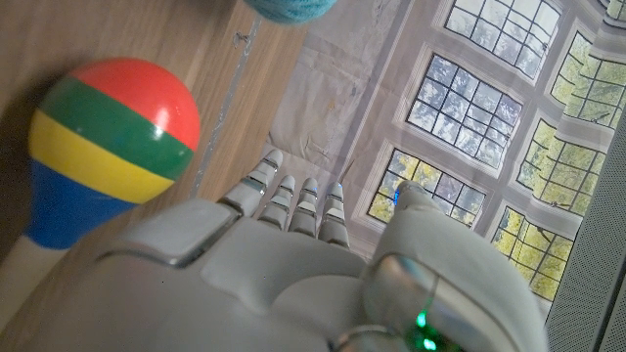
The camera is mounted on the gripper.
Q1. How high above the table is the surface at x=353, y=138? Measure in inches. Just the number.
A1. 7.6

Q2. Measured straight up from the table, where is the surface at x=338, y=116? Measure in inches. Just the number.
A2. 5.6

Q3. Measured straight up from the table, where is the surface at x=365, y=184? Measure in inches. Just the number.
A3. 10.2

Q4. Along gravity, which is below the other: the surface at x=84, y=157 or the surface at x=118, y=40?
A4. surface at x=118, y=40

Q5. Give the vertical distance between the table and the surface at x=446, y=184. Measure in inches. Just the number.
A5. 17.7

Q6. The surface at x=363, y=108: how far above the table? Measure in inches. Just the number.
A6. 7.5

